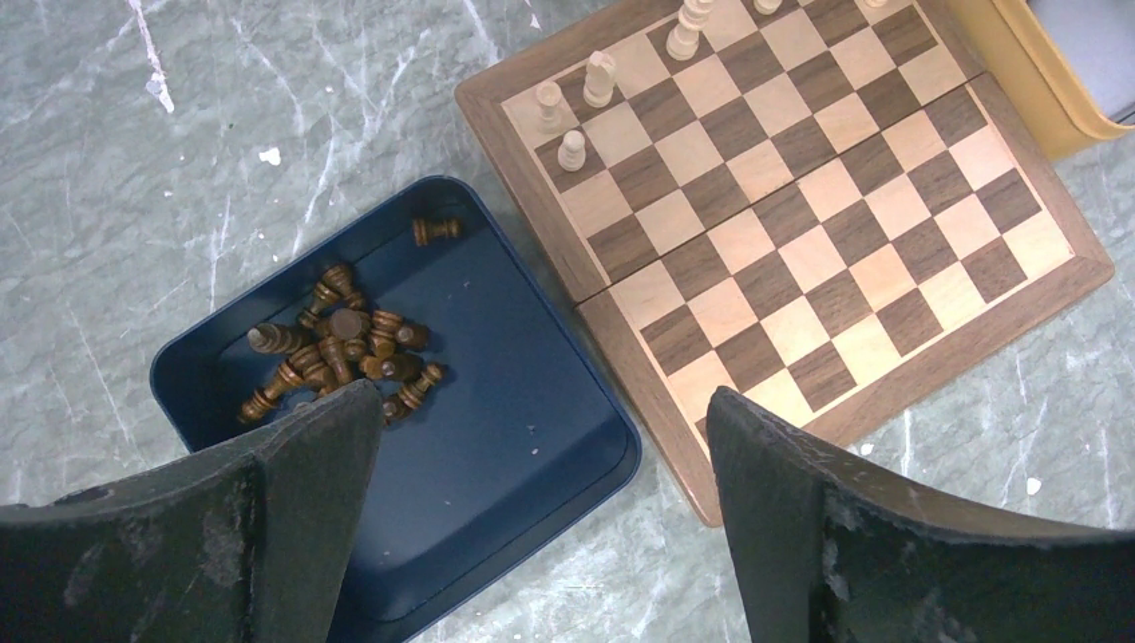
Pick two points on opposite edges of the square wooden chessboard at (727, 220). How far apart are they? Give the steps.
Real size ~ 28.3 cm
Opposite edges: (579, 310), (980, 69)
Size in pixels = sqrt((980 - 579)**2 + (310 - 69)**2) = 468 px
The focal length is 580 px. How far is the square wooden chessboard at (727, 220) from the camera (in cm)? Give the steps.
Depth = focal length * real size / size in pixels = 580 * 28.3 / 468 = 35.1 cm
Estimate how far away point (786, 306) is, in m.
0.33
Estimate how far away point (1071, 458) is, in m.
0.35
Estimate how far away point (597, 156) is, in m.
0.33
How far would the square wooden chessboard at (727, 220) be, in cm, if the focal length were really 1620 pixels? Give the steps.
Depth = focal length * real size / size in pixels = 1620 * 28.3 / 468 = 98.0 cm
